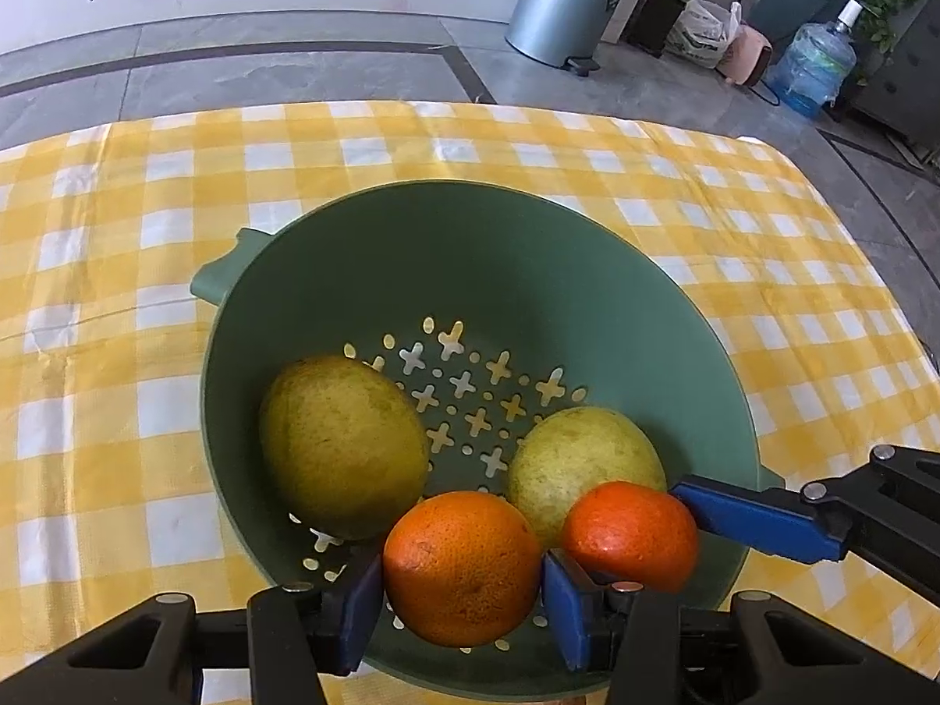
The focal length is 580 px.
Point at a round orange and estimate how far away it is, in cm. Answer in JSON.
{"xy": [464, 553], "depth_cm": 13.7}
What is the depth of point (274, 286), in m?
0.192
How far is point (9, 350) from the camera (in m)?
0.217
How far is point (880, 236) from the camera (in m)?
1.544
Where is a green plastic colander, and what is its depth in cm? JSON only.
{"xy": [498, 303], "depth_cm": 27.1}
